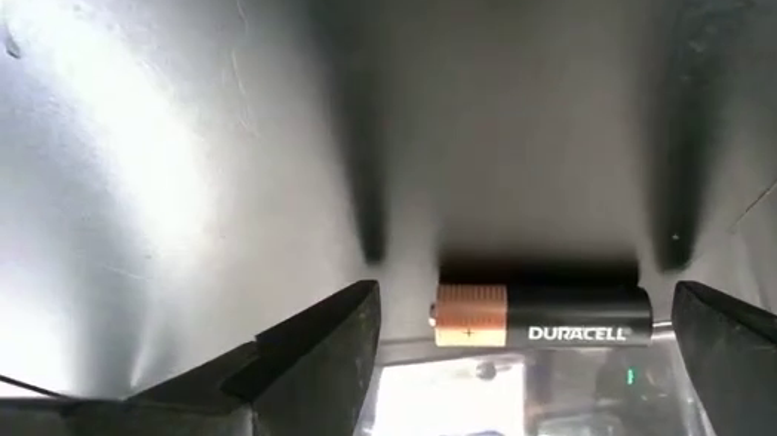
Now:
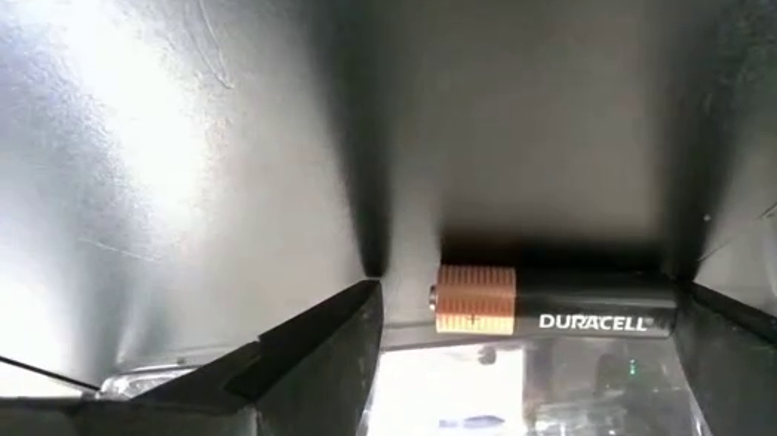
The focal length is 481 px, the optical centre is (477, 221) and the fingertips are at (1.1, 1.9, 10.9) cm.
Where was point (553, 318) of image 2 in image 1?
[541, 330]
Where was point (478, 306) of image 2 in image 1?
[473, 320]
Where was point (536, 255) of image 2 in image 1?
[525, 275]
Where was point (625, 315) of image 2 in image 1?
[606, 325]
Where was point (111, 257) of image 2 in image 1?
[121, 279]
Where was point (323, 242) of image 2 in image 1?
[326, 255]
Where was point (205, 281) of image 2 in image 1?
[213, 300]
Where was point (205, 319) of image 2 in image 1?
[214, 338]
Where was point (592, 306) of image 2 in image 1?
[577, 318]
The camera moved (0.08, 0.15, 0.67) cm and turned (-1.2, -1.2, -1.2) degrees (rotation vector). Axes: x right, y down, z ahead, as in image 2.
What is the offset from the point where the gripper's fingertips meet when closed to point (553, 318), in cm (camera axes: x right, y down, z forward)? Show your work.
Match in image 1: (541, 330)
Lens distortion: small
Corrected for the turn = (541, 330) rotated by (1.2, 1.2, 1.2) degrees = (549, 321)
Parallax in x = 549 − 553 = -4 px, too small to triangulate
Depth ≈ 10.0 cm
Right of the camera = (x − centre x) × depth / focal length = (553 − 477) × 10.0 / 481 = 1.6 cm
Down from the camera = (y − centre y) × depth / focal length = (318 − 221) × 10.0 / 481 = 2.0 cm
Offset = (right, down, depth) − fingertips = (1.6, 2.0, 10.0) − (1.1, 1.9, 10.9) = (0.5, 0.1, -0.9) cm
Between the fingers? yes
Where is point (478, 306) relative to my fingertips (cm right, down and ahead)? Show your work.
Match in image 1: (473, 320)
Lens distortion: small
Corrected for the turn = (473, 320) rotated by (1.2, 1.2, 1.2) degrees = (481, 310)
Parallax in y = 310 − 306 = 4 px, too small to triangulate
Depth ≈ 9.9 cm
Right of the camera = (x − centre x) × depth / focal length = (478 − 477) × 9.9 / 481 = 0.0 cm
Down from the camera = (y − centre y) × depth / focal length = (306 − 221) × 9.9 / 481 = 1.7 cm
Offset = (right, down, depth) − fingertips = (0.0, 1.7, 9.9) − (1.1, 1.9, 10.9) = (-1.1, -0.2, -1.0) cm
Between the fingers? yes
